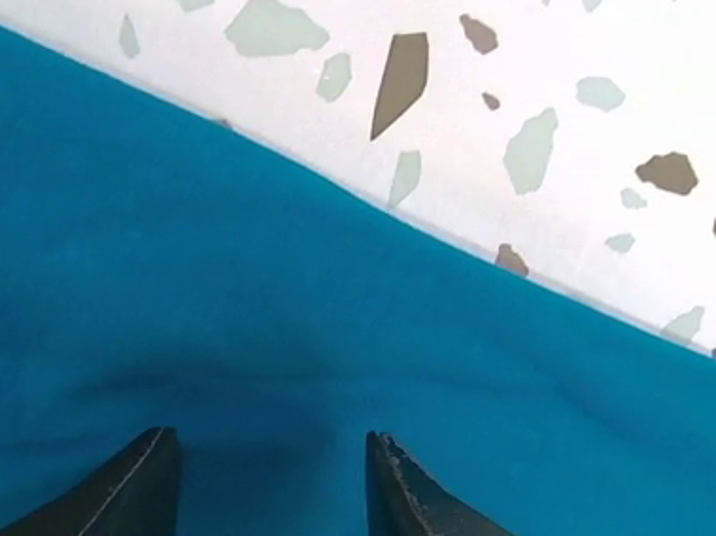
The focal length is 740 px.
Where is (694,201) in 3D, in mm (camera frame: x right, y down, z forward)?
(90, -18, 205)

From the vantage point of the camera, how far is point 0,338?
0.473 ft

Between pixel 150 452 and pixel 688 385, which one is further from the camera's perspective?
pixel 688 385

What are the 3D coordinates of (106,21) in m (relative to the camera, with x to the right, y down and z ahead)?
(-0.052, -0.051, 0.154)

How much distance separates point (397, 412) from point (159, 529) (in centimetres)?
7.2

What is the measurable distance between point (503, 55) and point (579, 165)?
0.111 feet

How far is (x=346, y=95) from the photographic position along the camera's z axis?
172 millimetres

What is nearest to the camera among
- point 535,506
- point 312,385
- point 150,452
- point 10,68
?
point 150,452

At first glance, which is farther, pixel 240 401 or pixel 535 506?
pixel 535 506

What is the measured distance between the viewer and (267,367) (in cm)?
16.2

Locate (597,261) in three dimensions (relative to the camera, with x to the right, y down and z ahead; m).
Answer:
(0.062, -0.001, 0.196)

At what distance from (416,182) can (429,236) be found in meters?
0.014

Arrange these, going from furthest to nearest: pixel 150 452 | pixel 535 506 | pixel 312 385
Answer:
pixel 535 506 → pixel 312 385 → pixel 150 452

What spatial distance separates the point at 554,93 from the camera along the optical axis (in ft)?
0.621

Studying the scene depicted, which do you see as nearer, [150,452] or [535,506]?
[150,452]

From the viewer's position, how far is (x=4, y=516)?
0.147 m

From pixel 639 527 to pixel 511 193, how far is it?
9.9 centimetres

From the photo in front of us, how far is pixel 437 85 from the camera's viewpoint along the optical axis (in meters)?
0.179

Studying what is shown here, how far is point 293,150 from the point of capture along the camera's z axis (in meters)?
0.168

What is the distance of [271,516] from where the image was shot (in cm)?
16.7

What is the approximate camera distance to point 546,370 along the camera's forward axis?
18.7cm

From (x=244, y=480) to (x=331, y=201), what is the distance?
0.066m
